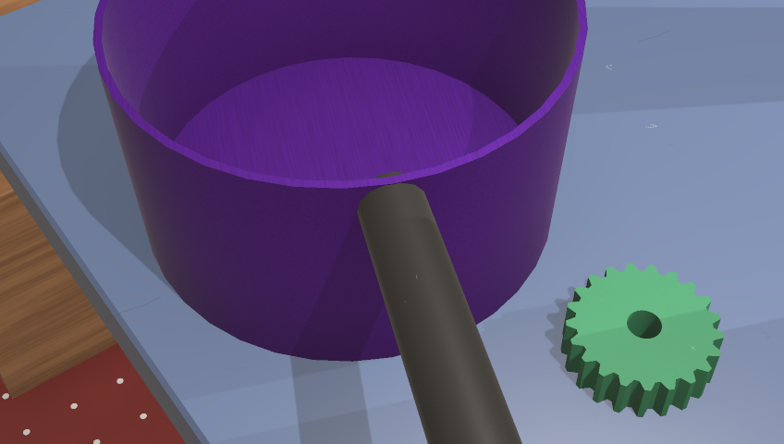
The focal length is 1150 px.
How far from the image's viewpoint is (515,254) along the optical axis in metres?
0.414

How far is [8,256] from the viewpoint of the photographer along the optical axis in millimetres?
1077

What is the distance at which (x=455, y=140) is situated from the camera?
0.486m

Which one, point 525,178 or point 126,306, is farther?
point 126,306

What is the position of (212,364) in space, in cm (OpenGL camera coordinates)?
(-6.5, -5.2, -41.7)

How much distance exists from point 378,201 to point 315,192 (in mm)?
20

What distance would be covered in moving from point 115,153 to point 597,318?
0.215 meters

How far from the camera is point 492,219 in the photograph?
38.3cm

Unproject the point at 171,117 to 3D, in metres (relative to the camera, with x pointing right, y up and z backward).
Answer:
(-0.092, 0.043, -0.479)

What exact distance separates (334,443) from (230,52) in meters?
0.185

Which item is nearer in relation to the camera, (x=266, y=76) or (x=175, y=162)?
(x=175, y=162)

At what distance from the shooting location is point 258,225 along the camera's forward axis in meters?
0.363

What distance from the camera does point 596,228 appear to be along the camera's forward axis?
45.9 cm

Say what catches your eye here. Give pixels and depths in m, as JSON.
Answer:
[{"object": "gear", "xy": [651, 360], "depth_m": 0.397}]

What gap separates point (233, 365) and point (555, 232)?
13.7 centimetres

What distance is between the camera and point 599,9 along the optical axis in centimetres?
54.9

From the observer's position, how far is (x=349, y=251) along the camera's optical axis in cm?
36.8
